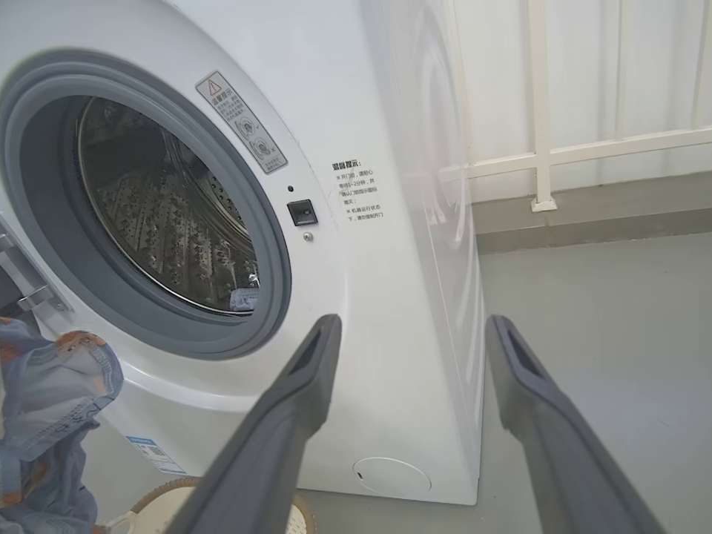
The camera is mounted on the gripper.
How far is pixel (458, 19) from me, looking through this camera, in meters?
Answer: I'd say 0.814 m.
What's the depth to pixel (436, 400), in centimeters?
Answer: It's roughly 36.5 cm from the lens.
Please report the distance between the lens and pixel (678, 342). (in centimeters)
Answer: Its depth is about 57.1 cm.
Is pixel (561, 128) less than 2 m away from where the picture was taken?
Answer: yes
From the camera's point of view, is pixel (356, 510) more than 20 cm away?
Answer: yes
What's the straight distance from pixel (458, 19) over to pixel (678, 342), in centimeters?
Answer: It's about 82.3 cm.
